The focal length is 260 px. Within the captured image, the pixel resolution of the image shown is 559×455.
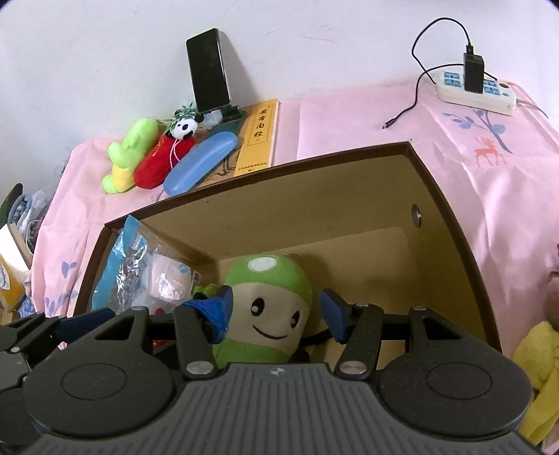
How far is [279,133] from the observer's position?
0.45m

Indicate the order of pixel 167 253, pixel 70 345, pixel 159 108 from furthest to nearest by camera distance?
1. pixel 159 108
2. pixel 167 253
3. pixel 70 345

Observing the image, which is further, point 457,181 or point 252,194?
point 457,181

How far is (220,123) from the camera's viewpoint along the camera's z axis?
0.52 meters

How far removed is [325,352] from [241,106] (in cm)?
52.8

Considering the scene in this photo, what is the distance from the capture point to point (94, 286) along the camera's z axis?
22.1 centimetres

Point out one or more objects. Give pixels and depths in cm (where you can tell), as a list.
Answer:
- green mushroom-cap plush doll (269,308): 19.1 cm
- blue glasses case (199,163)
- green-and-yellow plush (129,154): 47.2 cm

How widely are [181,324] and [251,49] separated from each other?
20.74 inches

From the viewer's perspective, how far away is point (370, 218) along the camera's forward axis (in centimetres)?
26.3

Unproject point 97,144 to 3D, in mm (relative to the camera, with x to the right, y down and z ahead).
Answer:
(-528, -243, 600)

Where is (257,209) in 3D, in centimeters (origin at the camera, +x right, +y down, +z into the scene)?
(-2.0, -1.7, 25.1)

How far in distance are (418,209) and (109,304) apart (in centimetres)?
29.5

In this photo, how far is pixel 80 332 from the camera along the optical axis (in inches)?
5.67

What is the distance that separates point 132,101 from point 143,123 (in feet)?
0.29

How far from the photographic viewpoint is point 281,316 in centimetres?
19.1

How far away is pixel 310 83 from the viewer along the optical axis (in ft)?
1.60

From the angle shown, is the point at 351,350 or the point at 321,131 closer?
the point at 351,350

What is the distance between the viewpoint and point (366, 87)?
0.47 metres
